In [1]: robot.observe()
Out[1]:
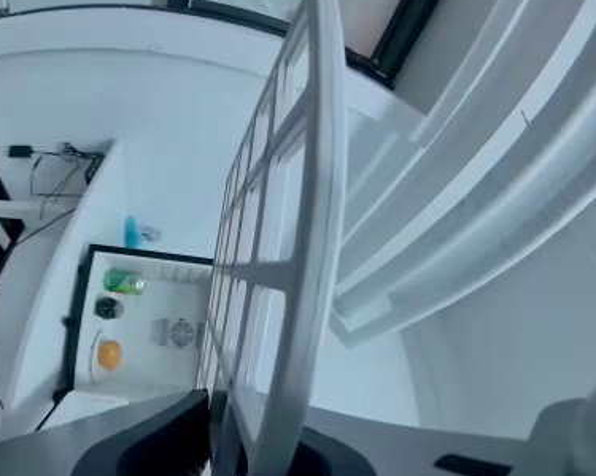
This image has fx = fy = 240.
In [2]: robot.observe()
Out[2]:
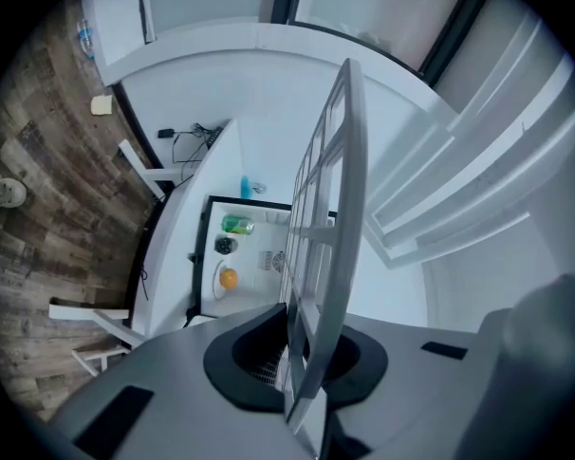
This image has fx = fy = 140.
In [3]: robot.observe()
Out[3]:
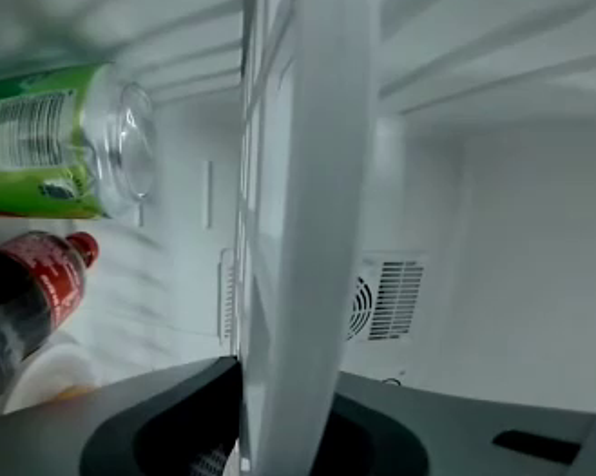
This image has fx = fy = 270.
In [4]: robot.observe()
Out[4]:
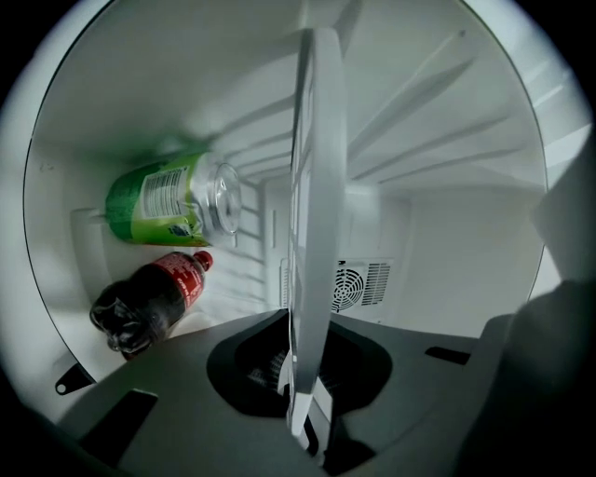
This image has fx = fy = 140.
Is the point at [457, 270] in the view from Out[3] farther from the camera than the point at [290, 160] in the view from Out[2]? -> No.
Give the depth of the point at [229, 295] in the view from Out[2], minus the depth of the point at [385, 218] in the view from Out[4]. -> 346 millimeters.
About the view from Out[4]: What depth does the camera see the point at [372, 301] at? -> 249 millimeters.
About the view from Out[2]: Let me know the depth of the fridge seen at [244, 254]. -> 637 millimeters.
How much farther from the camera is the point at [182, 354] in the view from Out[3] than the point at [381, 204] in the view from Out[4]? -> 44 millimeters.
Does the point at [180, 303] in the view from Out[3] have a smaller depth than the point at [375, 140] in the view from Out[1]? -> Yes.
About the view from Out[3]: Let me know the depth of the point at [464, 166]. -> 265 millimeters.
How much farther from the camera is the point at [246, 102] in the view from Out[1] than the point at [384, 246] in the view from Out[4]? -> 510 millimeters.
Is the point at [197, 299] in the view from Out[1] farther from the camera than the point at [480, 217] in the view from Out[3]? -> Yes.
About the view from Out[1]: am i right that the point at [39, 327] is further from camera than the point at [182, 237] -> No.
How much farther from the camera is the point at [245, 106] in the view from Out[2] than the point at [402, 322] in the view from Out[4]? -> 297 millimeters.
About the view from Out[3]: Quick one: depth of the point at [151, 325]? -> 250 millimeters.
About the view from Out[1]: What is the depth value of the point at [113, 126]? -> 640 millimeters.
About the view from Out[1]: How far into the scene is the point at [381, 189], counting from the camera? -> 1206 millimeters.
